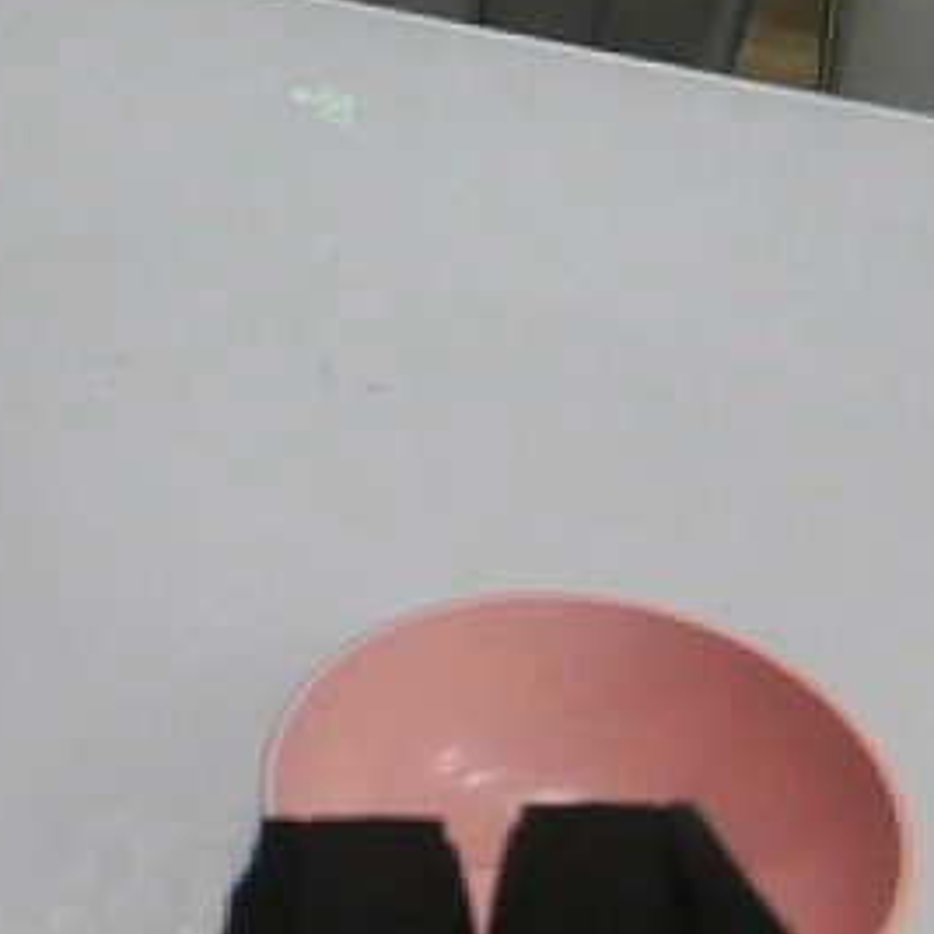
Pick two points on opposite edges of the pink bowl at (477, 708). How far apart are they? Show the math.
True size ≈ 13.2 cm
Opposite edges: (283, 723), (905, 819)
Size in the image = √((905 - 283)² + (819 - 723)²) = 629 px
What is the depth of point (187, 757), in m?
0.436
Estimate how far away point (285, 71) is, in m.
0.859
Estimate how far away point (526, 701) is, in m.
0.411
